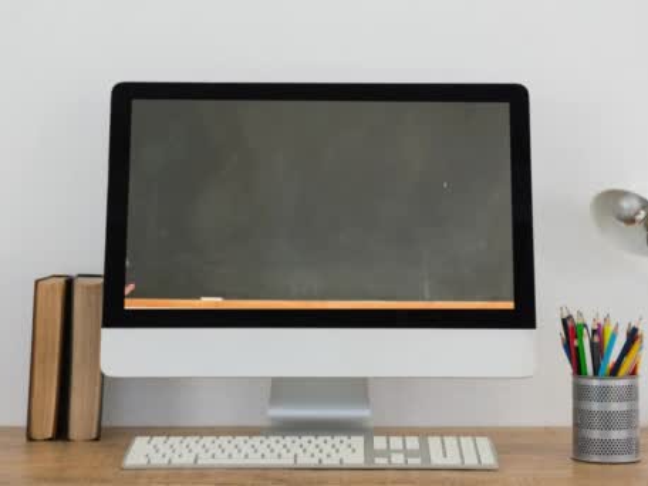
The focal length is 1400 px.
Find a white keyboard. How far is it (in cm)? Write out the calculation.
Pixel: (311, 452)
Opposite edges: (127, 452), (493, 452)
Size in pixels = 493 − 127 = 366 px
Real size ≈ 42.2 cm
Depth = focal length × real size / size in pixels = 1400 × 42.2 / 366 = 161.4 cm
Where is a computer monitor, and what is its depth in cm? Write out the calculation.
Pixel: (320, 232)
Opposite edges: (107, 232), (529, 232)
Size in pixels = 529 − 107 = 422 px
Real size ≈ 51.7 cm
Depth = focal length × real size / size in pixels = 1400 × 51.7 / 422 = 171.5 cm
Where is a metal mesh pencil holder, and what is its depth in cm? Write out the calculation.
Pixel: (606, 419)
Opposite edges: (604, 377), (607, 462)
Size in pixels = √((607 − 604)² + (462 − 377)²) = 85 px
Real size ≈ 9.9 cm
Depth = focal length × real size / size in pixels = 1400 × 9.9 / 85 = 163.1 cm
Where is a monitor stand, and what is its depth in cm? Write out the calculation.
Pixel: (320, 405)
Opposite edges: (270, 404), (371, 408)
Size in pixels = √((371 − 270)² + (408 − 404)²) = 101 px
Real size ≈ 12.6 cm
Depth = focal length × real size / size in pixels = 1400 × 12.6 / 101 = 174.7 cm
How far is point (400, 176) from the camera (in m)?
1.732
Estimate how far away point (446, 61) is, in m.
1.930
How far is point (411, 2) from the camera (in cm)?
194.1
